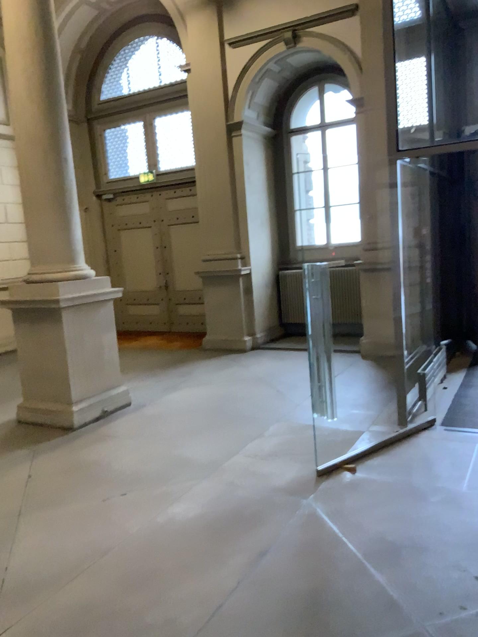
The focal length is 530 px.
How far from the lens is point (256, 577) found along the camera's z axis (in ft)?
9.02

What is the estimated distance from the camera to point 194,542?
3.11 meters

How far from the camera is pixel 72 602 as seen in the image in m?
2.65

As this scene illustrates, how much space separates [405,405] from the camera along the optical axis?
4.64 meters

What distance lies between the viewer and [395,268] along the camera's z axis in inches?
180

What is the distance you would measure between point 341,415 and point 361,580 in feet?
7.61

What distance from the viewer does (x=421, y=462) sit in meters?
3.94

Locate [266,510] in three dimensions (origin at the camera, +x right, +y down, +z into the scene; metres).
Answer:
(0.17, 1.24, 3.43)

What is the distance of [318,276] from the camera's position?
3.79 m

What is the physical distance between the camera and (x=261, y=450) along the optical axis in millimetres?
4383

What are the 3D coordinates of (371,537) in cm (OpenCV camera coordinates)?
(74, 125, 303)

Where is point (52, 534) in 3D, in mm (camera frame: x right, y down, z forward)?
(-1160, 1350, 3301)

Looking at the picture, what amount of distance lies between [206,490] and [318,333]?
4.45ft

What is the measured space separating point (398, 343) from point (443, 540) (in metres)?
2.00

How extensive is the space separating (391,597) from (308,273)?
2066 millimetres

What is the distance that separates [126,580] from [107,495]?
3.43 feet

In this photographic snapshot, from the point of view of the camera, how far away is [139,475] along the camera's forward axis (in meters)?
4.08
